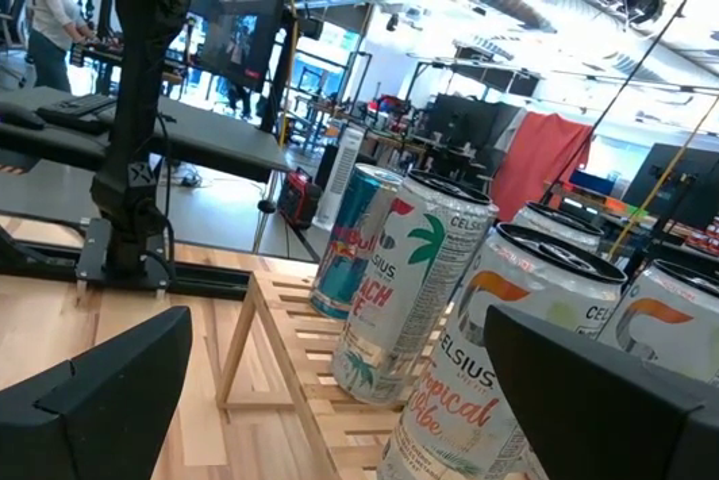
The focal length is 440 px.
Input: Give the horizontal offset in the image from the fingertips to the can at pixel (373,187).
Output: 4.7 centimetres right
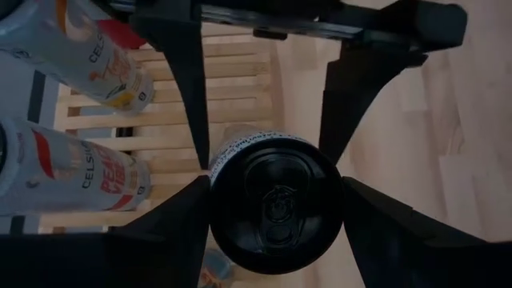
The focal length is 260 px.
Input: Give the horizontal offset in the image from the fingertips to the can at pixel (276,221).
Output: 0.4 centimetres left
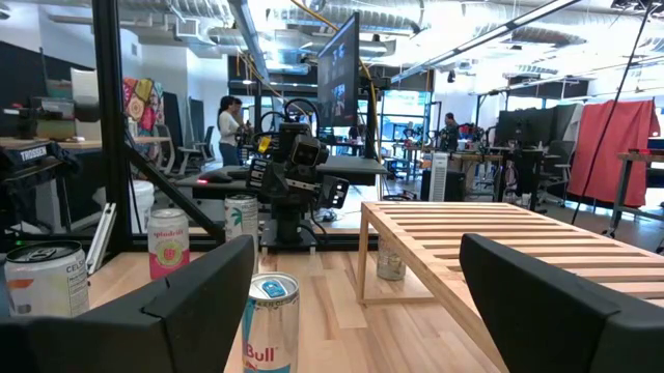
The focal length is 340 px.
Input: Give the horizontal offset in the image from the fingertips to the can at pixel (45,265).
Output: 26.2 centimetres left
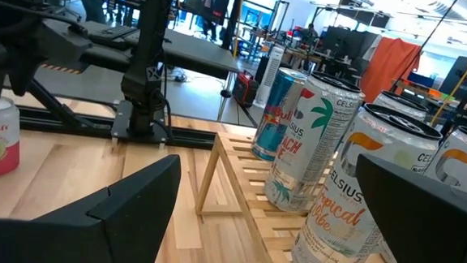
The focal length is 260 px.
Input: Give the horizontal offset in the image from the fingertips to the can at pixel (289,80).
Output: 4.7 centimetres right
